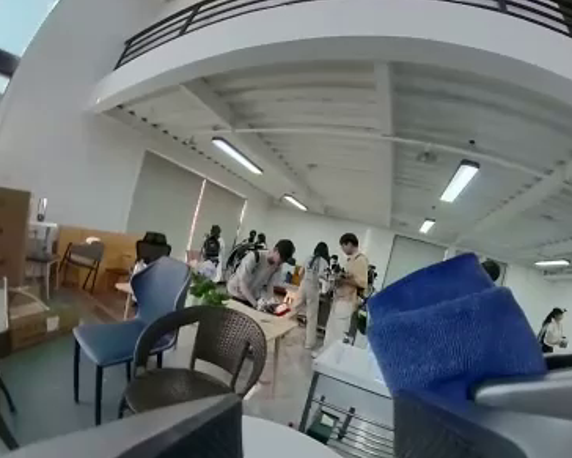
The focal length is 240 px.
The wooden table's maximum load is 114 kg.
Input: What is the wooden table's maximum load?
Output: 114 kg.
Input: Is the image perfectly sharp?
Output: No, it's somewhat blurry.
Input: Camera distance of the point at 310,177? Report lengths in meters. Number only.
Output: 4.85
Input: Tell me the distance from the camera to the point at 282,93. Report lengths in meters. Number only.
Output: 2.47
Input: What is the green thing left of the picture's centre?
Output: It is a leafy plant.
Input: Is the point at 113,381 more remote from the camera than the cloth at 459,325?
Output: yes
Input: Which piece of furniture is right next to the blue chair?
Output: A brown woven chair.
Input: Distance, the cloth at 459,325 to the point at 132,151? Report lengths in meters. Number only.
Output: 4.80
